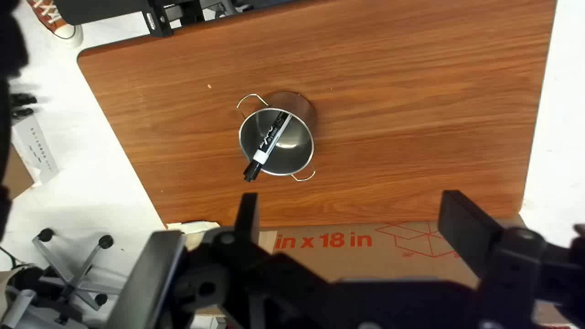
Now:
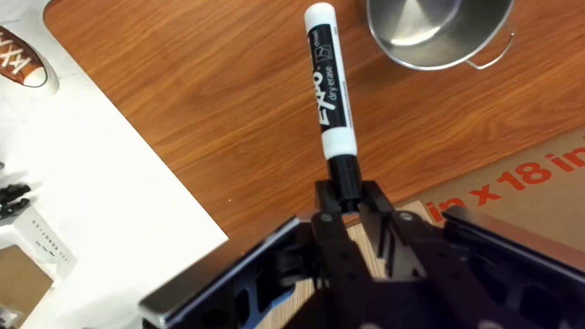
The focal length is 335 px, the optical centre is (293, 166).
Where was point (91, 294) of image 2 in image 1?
[62, 202]
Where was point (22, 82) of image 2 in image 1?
[53, 31]
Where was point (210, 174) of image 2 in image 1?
[153, 172]
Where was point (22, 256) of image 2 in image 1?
[15, 154]
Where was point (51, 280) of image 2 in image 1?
[33, 181]
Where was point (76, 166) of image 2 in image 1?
[80, 97]
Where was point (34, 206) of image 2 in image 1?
[36, 116]
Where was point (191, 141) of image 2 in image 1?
[145, 151]
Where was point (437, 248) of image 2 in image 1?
on the gripper
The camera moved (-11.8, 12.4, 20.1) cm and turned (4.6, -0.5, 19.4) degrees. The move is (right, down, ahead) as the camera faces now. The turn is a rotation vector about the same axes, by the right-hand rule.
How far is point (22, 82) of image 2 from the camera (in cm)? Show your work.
Same point in image 1: (53, 31)
Lens distortion: small
Without the rotation = (53, 31) rotated by (-4.6, 0.5, -19.4) degrees = (36, 145)
Disparity in y = 145 - 82 = 63 px
Pixels from centre = 145 - 166 = -21 px
Depth = (focal length * move down - pixels from centre * move ahead) / disparity = (335 * 12.4 - (-21) * 20.1) / 63 = (4154 - (-422.1)) / 63 = 4576.1 / 63 = 72.6 cm
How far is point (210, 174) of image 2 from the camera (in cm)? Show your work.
Same point in image 1: (153, 172)
Lens distortion: small
Without the rotation = (153, 172) rotated by (-4.6, 0.5, -19.4) degrees = (169, 245)
Disparity in y = 245 - 174 = 71 px
Pixels from centre = 245 - 166 = 79 px
Depth = (focal length * move down - pixels from centre * move ahead) / disparity = (335 * 12.4 - 79 * 20.1) / 71 = (4154 - 1587.9) / 71 = 2566.1 / 71 = 36.1 cm
